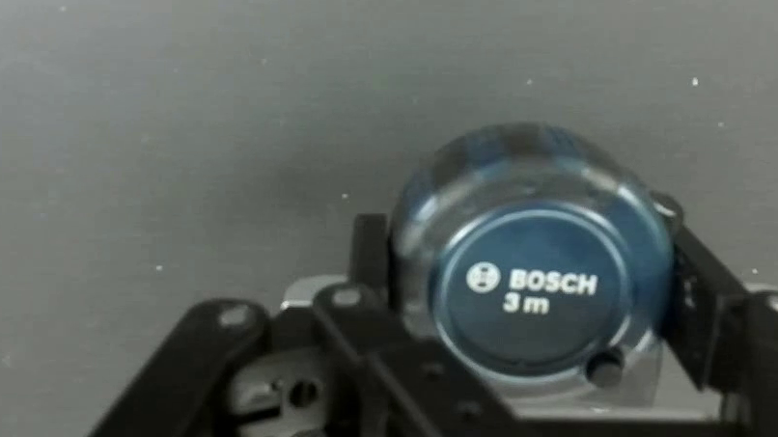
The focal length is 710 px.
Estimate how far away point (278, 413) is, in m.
0.116
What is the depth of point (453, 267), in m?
0.144
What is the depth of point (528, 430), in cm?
8.2
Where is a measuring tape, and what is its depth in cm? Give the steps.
Pixel: (533, 265)
Opposite edges: (413, 176), (655, 342)
Size in pixels = sqrt((655 - 413)^2 + (342 - 176)^2) = 293 px
True size: about 6.2 cm
Distance = focal length * true size / size in pixels = 710 * 6.2 / 293 = 15.0 cm
